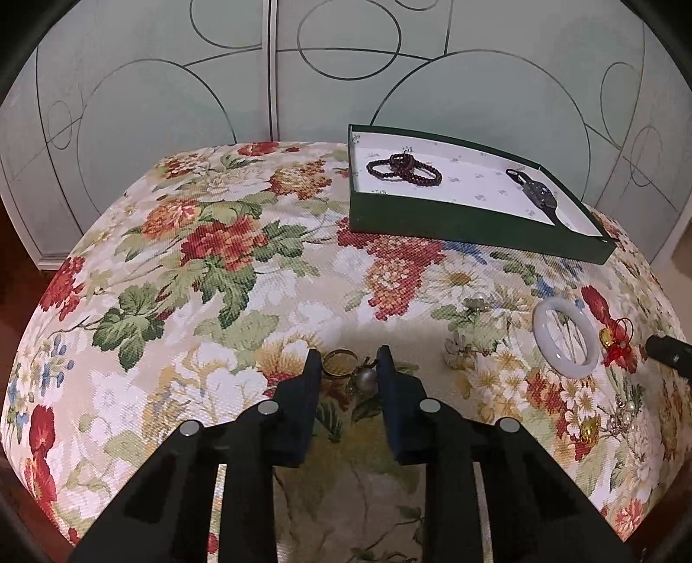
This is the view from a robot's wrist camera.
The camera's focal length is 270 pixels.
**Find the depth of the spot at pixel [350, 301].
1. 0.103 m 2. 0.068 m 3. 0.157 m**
3.

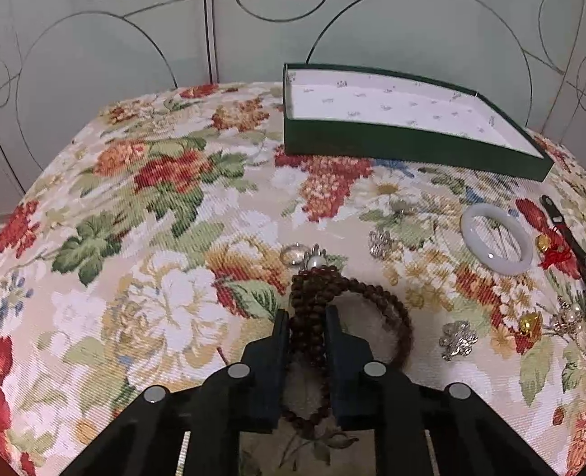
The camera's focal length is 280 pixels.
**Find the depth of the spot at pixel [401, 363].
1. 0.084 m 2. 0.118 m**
2.

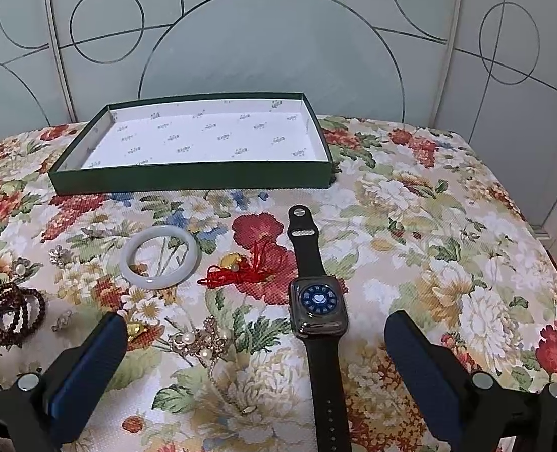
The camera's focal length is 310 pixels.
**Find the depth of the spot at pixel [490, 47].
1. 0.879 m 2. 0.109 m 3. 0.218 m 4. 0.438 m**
4.

